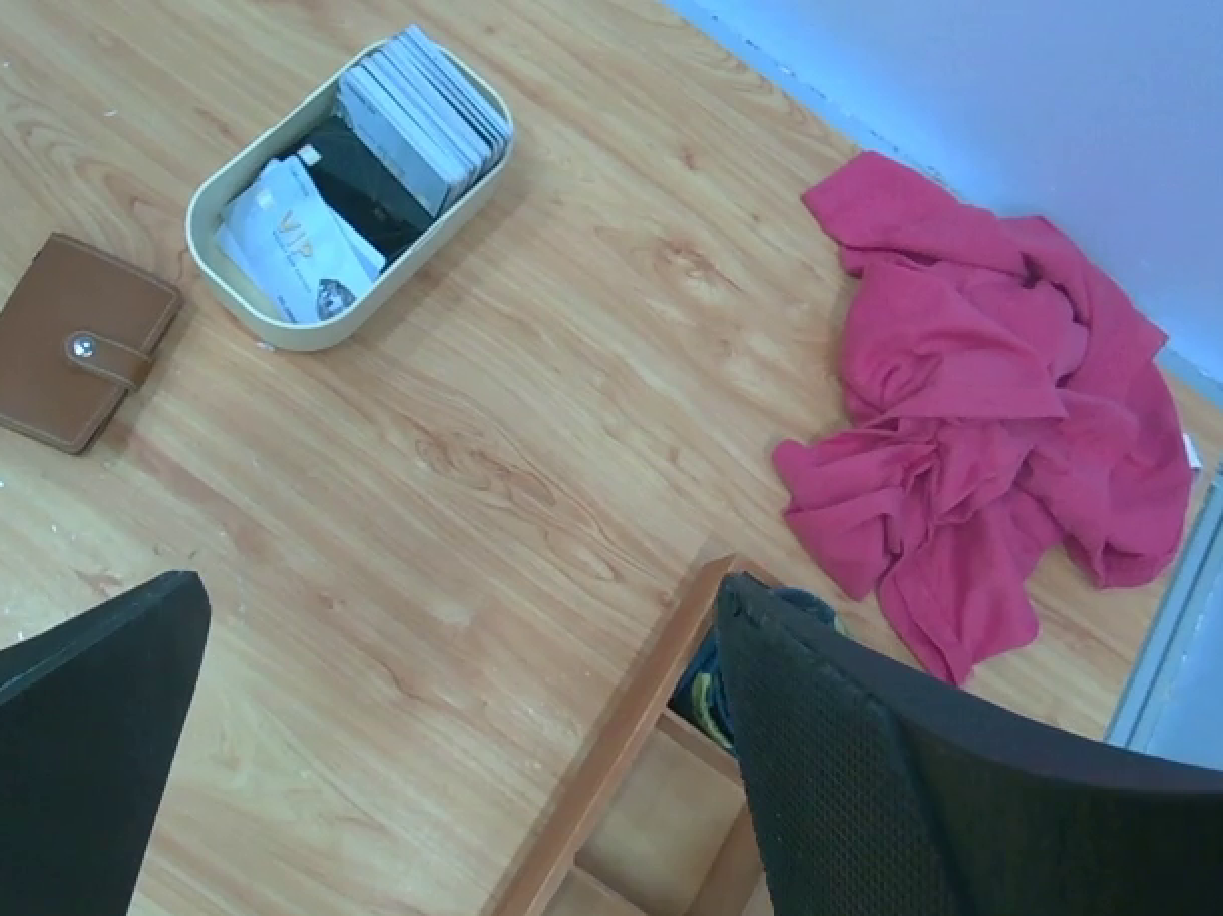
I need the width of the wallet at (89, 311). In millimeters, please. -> 81 mm.
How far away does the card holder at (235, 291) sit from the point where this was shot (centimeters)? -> 47 cm.
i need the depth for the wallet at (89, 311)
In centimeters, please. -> 44 cm.
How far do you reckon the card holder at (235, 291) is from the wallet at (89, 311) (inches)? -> 3 in.
